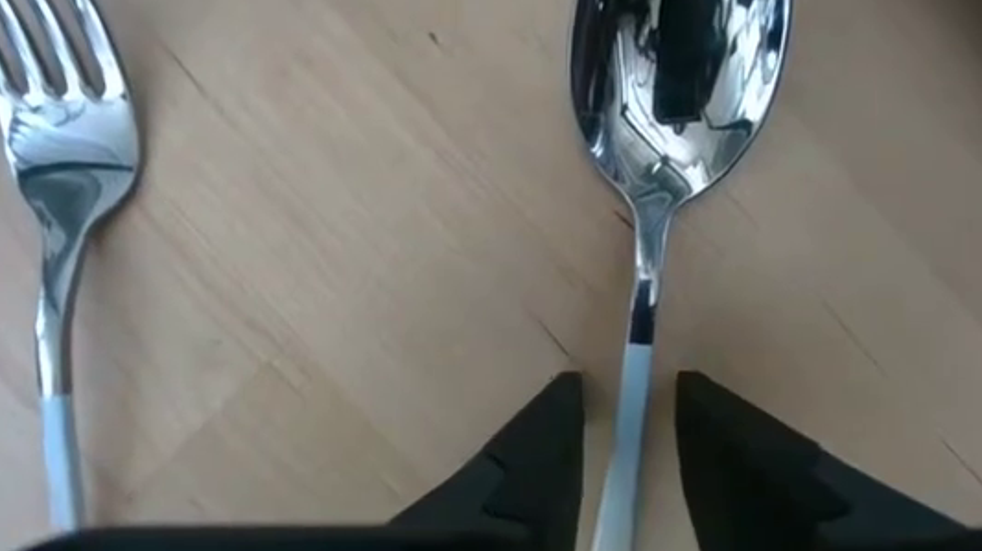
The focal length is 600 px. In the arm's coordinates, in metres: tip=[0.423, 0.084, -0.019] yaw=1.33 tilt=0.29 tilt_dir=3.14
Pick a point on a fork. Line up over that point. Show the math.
Fork: at (69, 124)
Where the gripper would land: (637, 397)
Offset right in the image ≈ -0.095 m
Offset up in the image ≈ 0.047 m
Image right, in the arm's axes = (cos(yaw), sin(yaw)) = (cos(1.33), sin(1.33)) = (0.238, 0.971)
Image up, in the arm's axes = (-sin(yaw), cos(yaw)) = (-0.971, 0.238)
Move = offset right * image right + offset up * image up = -0.095 * (0.238, 0.971) + 0.047 * (-0.971, 0.238) = (-0.068, -0.081) m
Target = tip + move = (0.423, 0.084) + (-0.068, -0.081) = (0.355, 0.003) m
Length of the move = sqrt((-0.068)^2 + (-0.081)^2) = 0.106 m
Already lined up (within 0.02 m)? 0.106 >= 0.02, so no
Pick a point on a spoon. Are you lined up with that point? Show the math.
Spoon: at (678, 46)
Where the gripper would land: (637, 397)
Offset right in the image ≈ 0.004 m
Offset up in the image ≈ 0.058 m
Image right, in the arm's axes = (cos(yaw), sin(yaw)) = (cos(1.33), sin(1.33)) = (0.238, 0.971)
Image up, in the arm's axes = (-sin(yaw), cos(yaw)) = (-0.971, 0.238)
Move = offset right * image right + offset up * image up = 0.004 * (0.238, 0.971) + 0.058 * (-0.971, 0.238) = (-0.055, 0.018) m
Target = tip + move = (0.423, 0.084) + (-0.055, 0.018) = (0.368, 0.102) m
Length of the move = sqrt((-0.055)^2 + 0.018^2) = 0.058 m
Lined up (within 0.02 m)? 0.058 >= 0.02, so no
